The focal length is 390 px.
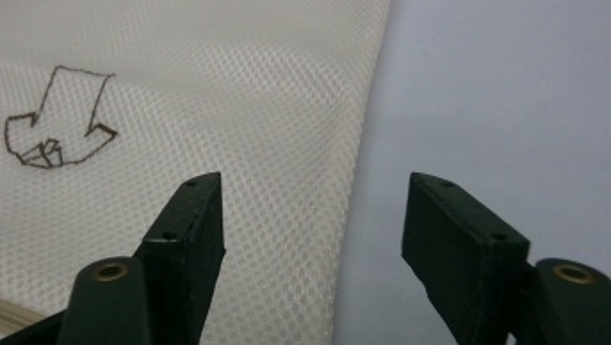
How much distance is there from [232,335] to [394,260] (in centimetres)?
6.5

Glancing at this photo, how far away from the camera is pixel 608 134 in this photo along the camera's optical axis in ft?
0.57

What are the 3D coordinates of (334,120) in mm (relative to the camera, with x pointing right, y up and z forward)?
(13, 24, 181)

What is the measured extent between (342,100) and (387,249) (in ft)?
0.25

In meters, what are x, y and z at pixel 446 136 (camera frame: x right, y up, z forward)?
(0.062, 0.016, 0.177)

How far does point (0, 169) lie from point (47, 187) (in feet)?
0.10

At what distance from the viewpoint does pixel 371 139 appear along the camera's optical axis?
17.7cm

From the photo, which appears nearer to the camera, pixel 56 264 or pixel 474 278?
pixel 474 278

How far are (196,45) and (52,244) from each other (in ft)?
0.42

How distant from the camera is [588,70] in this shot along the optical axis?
0.641ft

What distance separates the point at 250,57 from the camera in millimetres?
208

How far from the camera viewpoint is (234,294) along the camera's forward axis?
13.8 cm

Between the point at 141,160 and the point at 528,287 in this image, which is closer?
the point at 528,287

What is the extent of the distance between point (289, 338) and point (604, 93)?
180 millimetres

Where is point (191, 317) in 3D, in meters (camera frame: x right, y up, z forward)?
(-0.021, -0.027, 0.070)

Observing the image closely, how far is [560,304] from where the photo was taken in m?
0.06

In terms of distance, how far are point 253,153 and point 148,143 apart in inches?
2.05

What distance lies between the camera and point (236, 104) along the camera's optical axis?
190 millimetres

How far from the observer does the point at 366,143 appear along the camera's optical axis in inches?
6.94

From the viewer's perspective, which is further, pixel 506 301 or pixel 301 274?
pixel 301 274

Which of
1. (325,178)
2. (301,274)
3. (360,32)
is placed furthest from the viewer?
(360,32)

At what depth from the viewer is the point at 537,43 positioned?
0.21 meters

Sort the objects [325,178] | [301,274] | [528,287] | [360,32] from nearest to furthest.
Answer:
1. [528,287]
2. [301,274]
3. [325,178]
4. [360,32]
